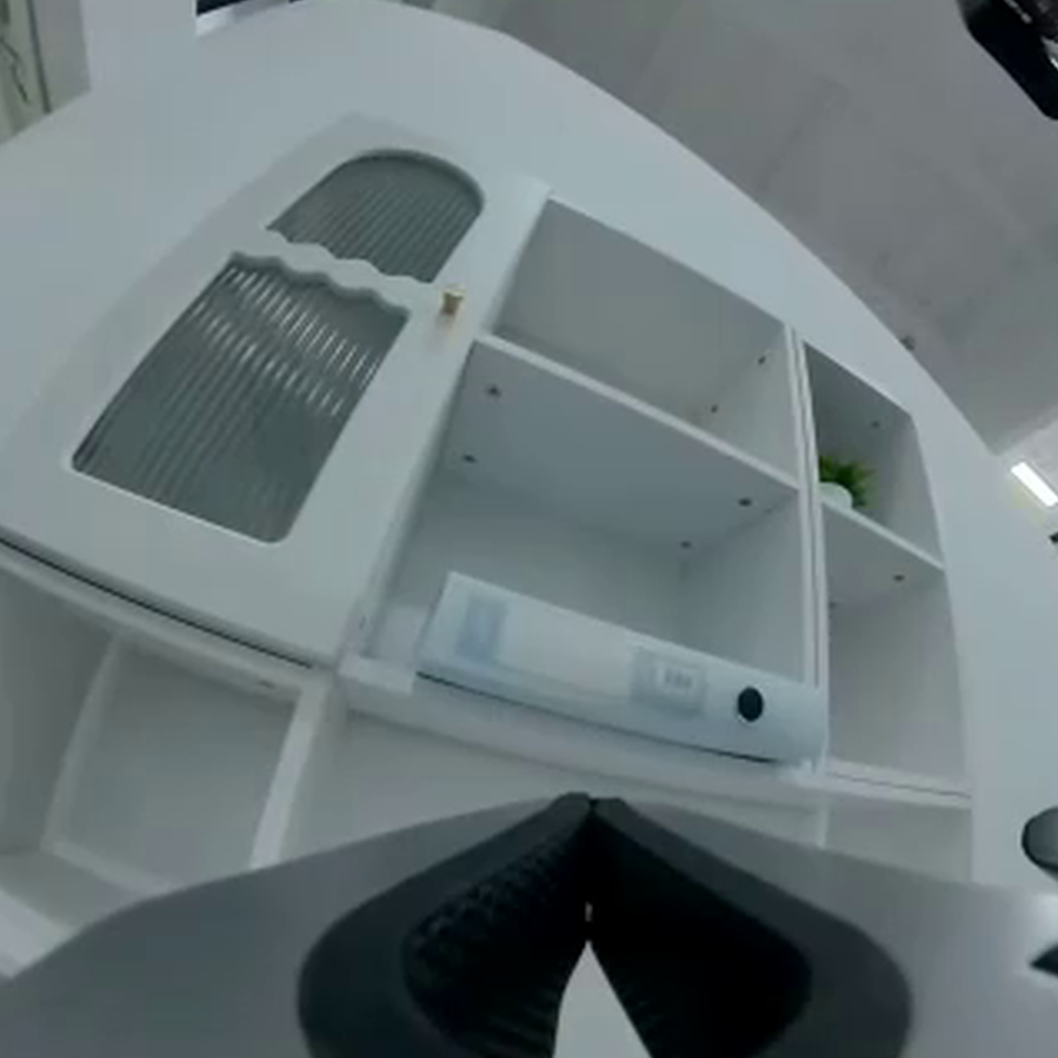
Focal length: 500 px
How wide do my fingers need to spread to hold the white box? Measure in m.

0.065 m

I'd like the distance from the camera to the white box. Measure in m.

0.320 m

